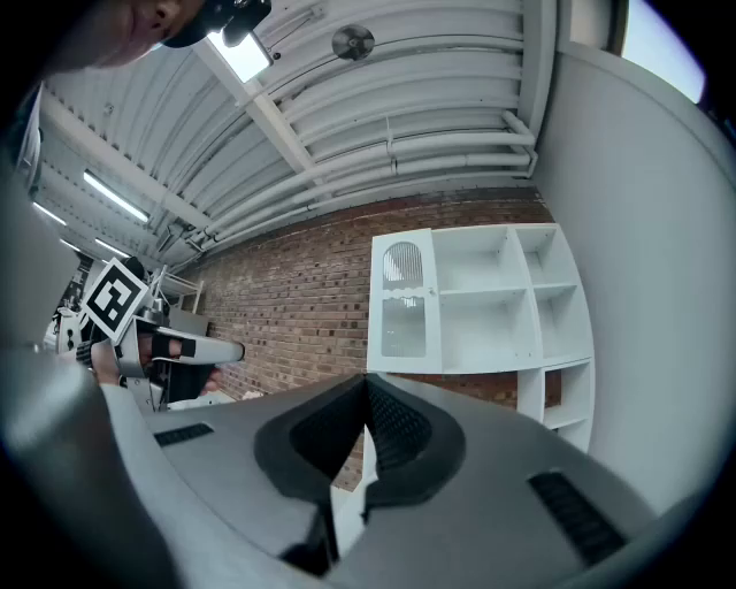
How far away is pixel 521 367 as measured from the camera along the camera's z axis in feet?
1.659

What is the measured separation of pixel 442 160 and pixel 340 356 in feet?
4.773

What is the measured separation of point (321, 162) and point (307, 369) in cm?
172.2

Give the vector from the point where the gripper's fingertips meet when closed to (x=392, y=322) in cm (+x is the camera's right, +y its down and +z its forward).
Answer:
(10.5, 7.8, 60.8)

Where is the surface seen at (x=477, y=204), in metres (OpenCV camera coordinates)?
(0.806, -0.648, 1.090)

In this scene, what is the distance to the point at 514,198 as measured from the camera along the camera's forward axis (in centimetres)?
100.2

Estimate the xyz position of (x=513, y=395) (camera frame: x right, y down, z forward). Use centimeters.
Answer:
(76.5, 55.1, 68.2)

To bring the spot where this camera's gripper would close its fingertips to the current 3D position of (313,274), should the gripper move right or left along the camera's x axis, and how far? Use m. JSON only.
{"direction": "left", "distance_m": 0.435}

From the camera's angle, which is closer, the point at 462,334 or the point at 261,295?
the point at 462,334

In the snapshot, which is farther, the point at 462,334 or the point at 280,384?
the point at 280,384

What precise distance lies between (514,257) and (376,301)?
68.0 cm

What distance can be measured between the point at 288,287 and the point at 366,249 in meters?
0.728

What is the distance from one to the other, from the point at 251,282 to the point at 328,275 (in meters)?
0.948

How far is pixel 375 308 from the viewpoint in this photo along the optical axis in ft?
2.465

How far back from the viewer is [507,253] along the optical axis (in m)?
0.724

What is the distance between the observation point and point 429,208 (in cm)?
120.6

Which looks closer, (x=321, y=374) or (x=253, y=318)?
(x=321, y=374)

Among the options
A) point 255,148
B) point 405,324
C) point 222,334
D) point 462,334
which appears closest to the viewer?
point 405,324

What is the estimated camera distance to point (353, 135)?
3.658ft

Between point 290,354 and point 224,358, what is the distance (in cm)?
114.8

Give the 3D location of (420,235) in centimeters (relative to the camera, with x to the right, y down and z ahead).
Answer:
(24.4, -26.8, 79.0)

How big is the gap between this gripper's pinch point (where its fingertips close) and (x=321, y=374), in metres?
1.110

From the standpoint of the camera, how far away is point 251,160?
1263mm

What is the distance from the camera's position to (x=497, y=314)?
0.793 meters

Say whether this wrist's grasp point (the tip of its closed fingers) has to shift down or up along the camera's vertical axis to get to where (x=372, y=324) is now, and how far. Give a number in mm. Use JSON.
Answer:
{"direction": "down", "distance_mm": 91}

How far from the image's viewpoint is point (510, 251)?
700 mm

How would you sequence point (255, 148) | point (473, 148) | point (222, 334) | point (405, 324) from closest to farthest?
point (405, 324) → point (473, 148) → point (255, 148) → point (222, 334)
